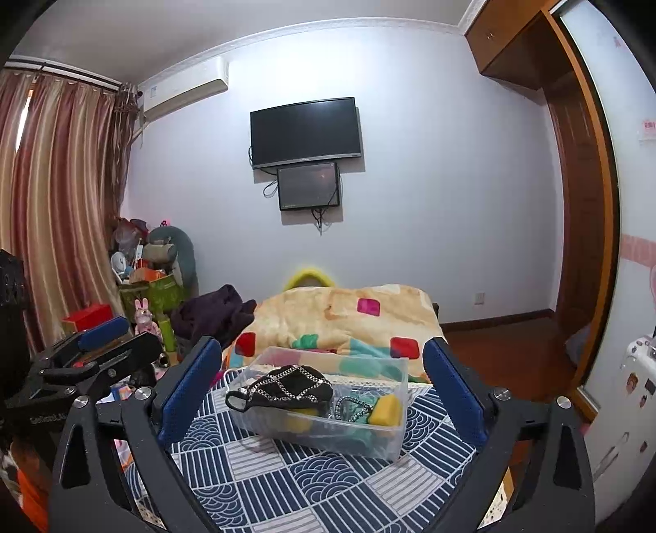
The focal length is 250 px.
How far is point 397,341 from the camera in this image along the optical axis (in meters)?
0.705

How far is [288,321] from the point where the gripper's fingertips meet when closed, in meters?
0.774

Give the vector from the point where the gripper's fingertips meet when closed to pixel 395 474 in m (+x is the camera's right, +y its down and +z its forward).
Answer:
(0.092, 0.215, 0.102)

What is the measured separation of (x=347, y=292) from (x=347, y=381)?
1.806ft

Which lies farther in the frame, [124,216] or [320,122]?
[124,216]

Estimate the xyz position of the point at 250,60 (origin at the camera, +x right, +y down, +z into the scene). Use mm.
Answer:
(-555, -1678, 1420)

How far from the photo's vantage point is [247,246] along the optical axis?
69.22 inches

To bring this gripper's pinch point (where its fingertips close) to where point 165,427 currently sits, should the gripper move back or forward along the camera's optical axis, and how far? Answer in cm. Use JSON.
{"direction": "back", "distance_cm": 6.8}

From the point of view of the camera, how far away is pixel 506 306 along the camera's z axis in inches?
63.98

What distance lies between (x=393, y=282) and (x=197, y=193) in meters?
1.590

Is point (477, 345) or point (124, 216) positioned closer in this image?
point (477, 345)

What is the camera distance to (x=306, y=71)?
4.623 ft

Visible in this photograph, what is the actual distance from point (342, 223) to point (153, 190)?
1.617m

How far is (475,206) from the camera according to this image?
1492 mm

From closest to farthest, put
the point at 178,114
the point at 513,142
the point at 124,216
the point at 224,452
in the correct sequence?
the point at 224,452
the point at 513,142
the point at 178,114
the point at 124,216

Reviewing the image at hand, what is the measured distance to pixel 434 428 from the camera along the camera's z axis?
29.2cm

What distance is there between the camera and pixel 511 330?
5.127 feet

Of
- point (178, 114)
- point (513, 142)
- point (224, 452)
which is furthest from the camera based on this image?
point (178, 114)

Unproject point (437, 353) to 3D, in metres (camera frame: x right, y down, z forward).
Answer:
(0.056, 0.038, 0.107)

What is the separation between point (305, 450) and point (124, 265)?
6.609ft

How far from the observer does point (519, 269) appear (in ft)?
5.051

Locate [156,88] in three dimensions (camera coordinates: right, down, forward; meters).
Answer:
(-1.426, -1.595, 1.401)

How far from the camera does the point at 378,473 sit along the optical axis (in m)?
0.239

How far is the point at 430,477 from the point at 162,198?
2287 millimetres

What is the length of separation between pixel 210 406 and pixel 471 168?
1897 millimetres

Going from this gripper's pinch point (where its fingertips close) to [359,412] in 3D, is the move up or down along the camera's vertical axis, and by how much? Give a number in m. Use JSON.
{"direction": "down", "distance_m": 0.154}

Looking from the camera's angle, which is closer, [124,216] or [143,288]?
[143,288]
